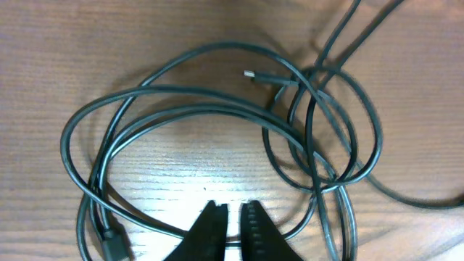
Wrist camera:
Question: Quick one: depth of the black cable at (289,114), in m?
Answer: approximately 0.176 metres

